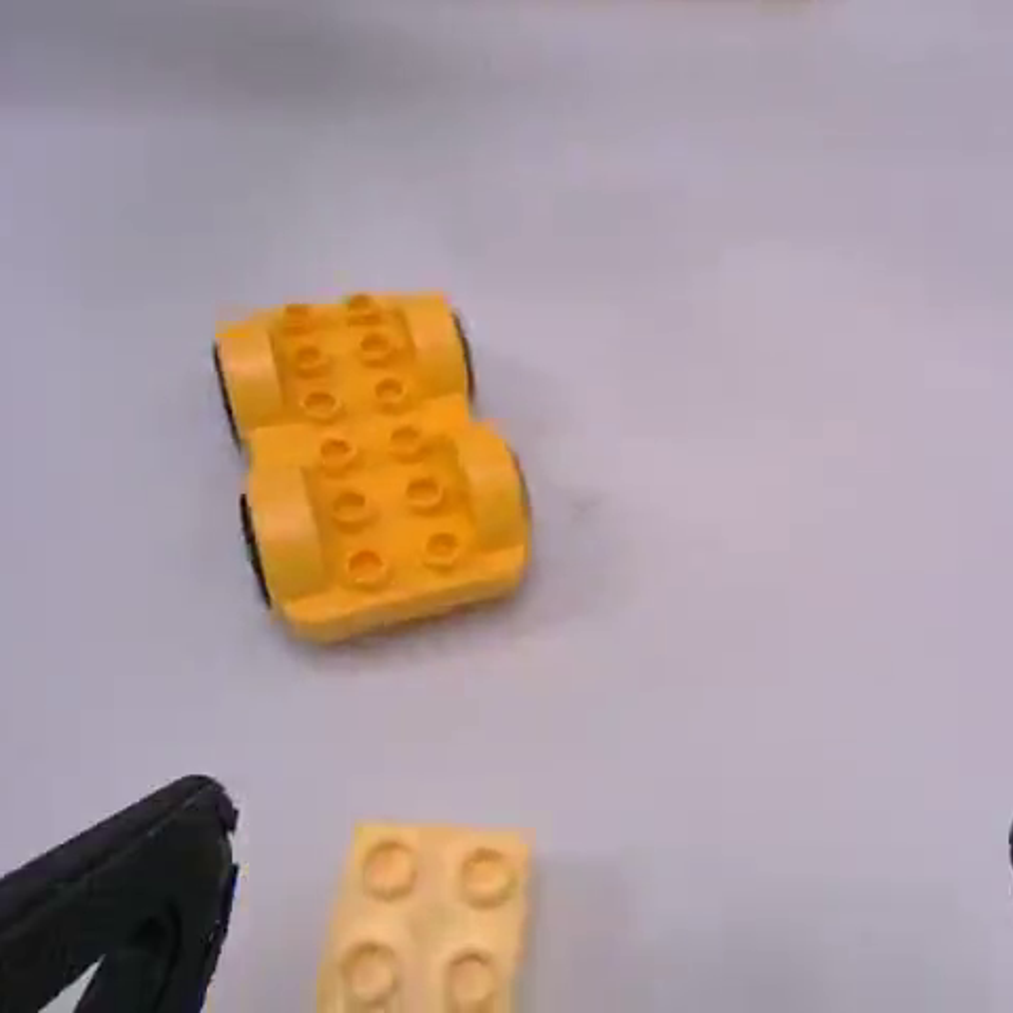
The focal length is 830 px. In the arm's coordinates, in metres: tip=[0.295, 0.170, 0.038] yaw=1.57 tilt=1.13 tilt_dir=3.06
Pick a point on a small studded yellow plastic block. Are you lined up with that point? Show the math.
Small studded yellow plastic block: at (427, 931)
Where the gripper would land if lowered vertically: (558, 958)
Offset right in the picture ≈ -0.023 m
Offset up in the picture ≈ -0.001 m
Picture right, in the arm's axes = (cos(yaw), sin(yaw)) = (cos(1.57), sin(1.57)) = (0.001, 1.000)
Picture up, in the arm's axes = (-sin(yaw), cos(yaw)) = (-1.000, 0.001)
Move = offset right · picture right + offset up · picture up = -0.023 · (0.001, 1.000) + (-0.001) · (-1.000, 0.001) = (0.001, -0.023) m
Goal = tip + move = (0.295, 0.170) + (0.001, -0.023) = (0.296, 0.147) m
Length of the move = √(0.001² + (-0.023)²) = 0.023 m
Lined up (within 0.02 m)? 0.023 ≥ 0.02, so no
